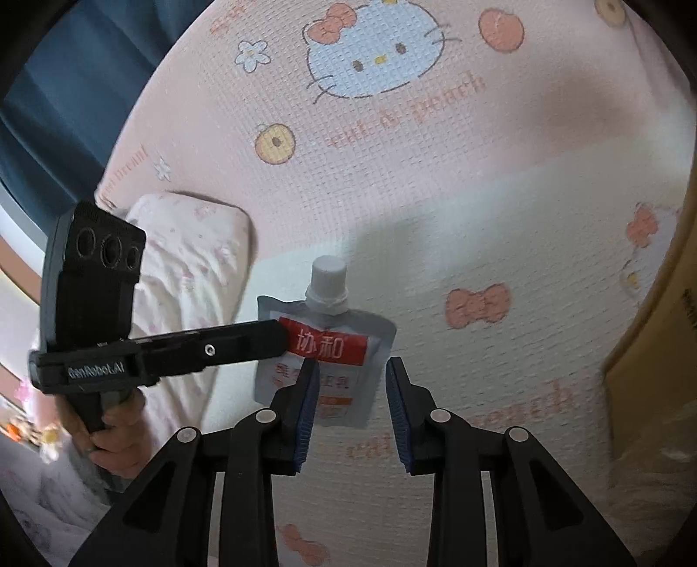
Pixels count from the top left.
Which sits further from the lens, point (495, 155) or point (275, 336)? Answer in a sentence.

I think point (495, 155).

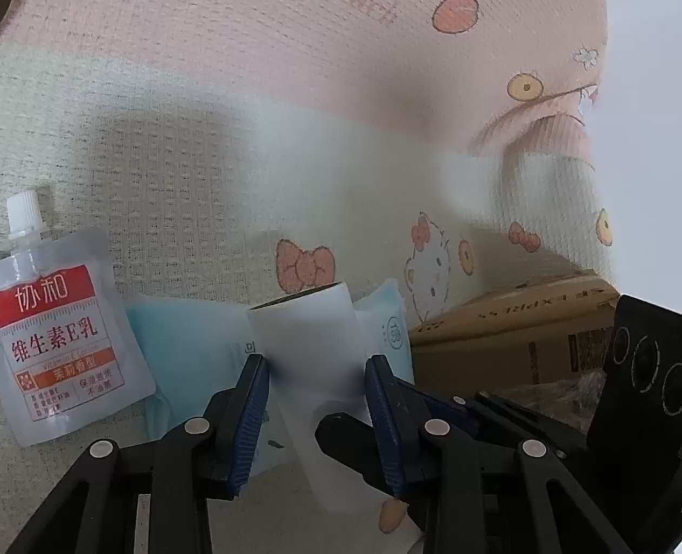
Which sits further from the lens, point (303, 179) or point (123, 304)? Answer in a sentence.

I think point (303, 179).

